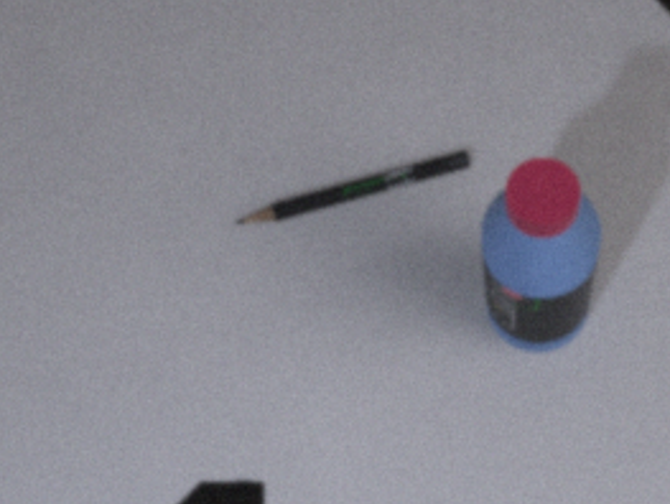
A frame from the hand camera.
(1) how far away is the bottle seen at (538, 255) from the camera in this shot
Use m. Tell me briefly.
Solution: Somewhere near 0.426 m.
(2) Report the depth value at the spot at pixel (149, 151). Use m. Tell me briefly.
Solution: 0.600 m.
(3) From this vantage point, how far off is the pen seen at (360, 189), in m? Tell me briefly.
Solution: I'd estimate 0.559 m.
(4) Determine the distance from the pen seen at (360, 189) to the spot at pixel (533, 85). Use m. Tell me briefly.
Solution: Looks like 0.116 m.
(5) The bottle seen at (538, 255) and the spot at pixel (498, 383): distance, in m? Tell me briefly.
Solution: approx 0.110 m
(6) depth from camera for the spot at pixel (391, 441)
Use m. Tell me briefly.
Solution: The depth is 0.514 m.
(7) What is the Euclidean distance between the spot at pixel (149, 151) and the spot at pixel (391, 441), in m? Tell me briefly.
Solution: roughly 0.215 m
